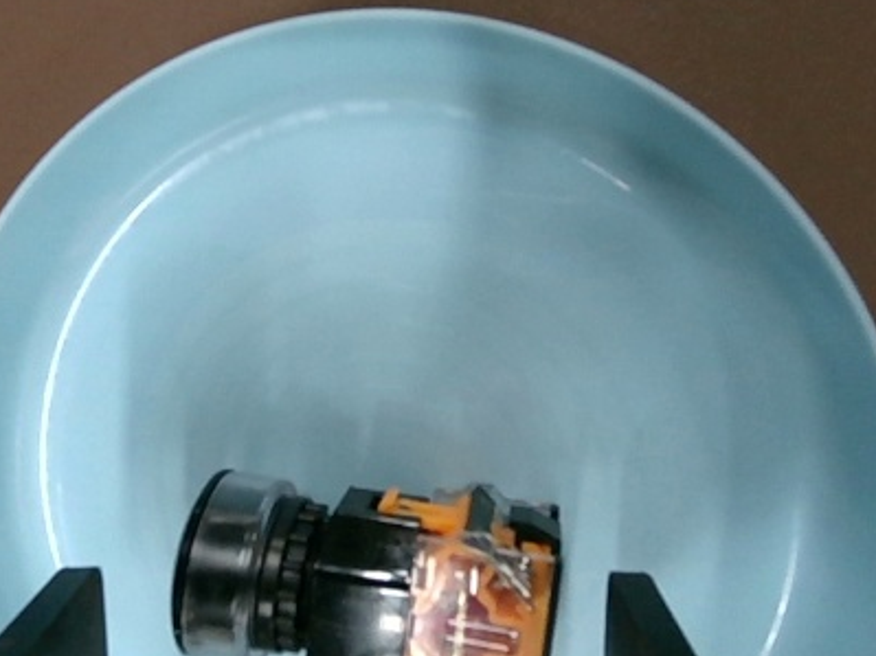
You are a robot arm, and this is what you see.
Lining the jaws up with the blue plate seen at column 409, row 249 requires a translation of 0.4 in to the right and 2.8 in up.
Only counting the approach direction, the blue plate is forward of the fingertip plane by 0.3 in.
